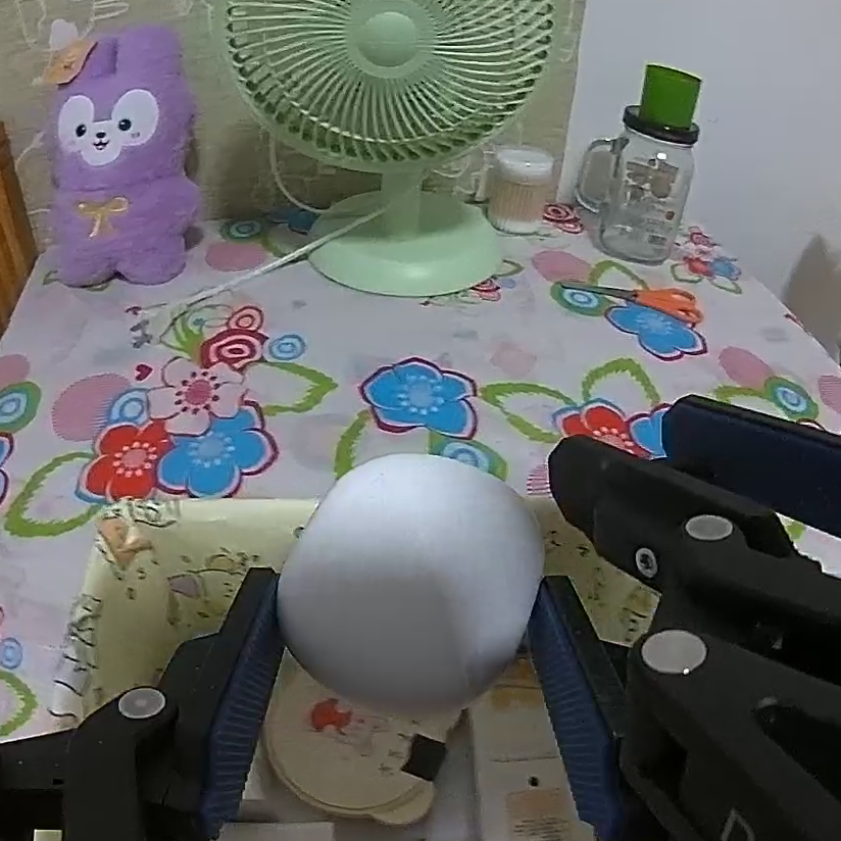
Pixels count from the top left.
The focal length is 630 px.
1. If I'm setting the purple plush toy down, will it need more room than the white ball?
yes
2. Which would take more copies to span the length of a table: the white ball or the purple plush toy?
the white ball
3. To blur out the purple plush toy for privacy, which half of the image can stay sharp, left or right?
right
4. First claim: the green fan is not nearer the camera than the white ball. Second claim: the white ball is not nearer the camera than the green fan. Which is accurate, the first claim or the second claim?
the first claim
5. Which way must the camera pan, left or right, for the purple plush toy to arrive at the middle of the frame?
left
